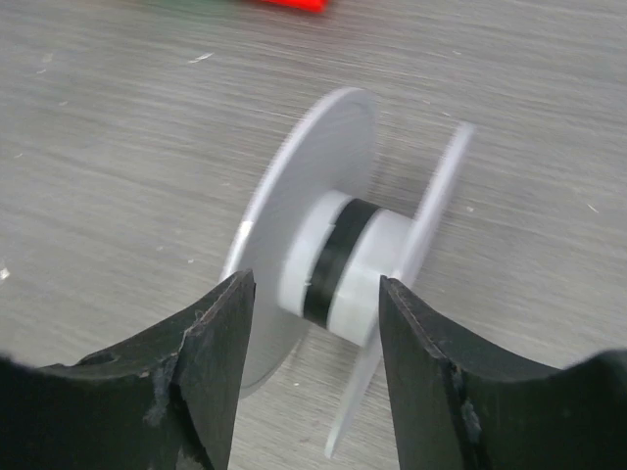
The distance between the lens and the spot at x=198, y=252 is 15.3 inches.
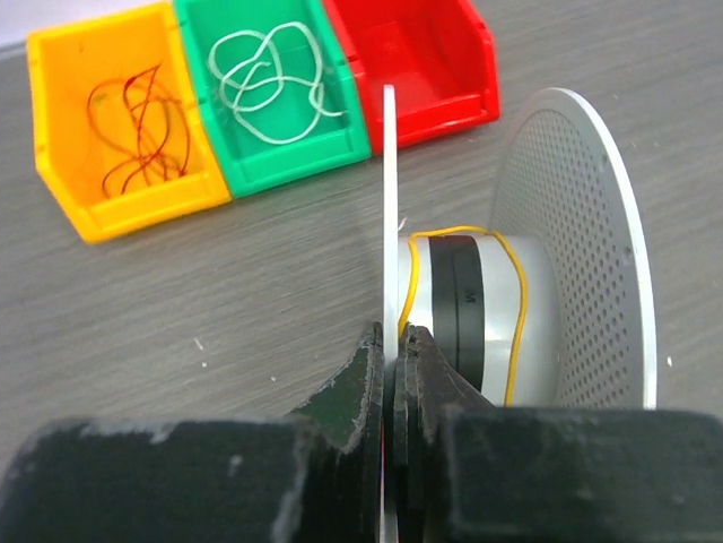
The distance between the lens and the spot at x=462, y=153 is 17.5 inches.
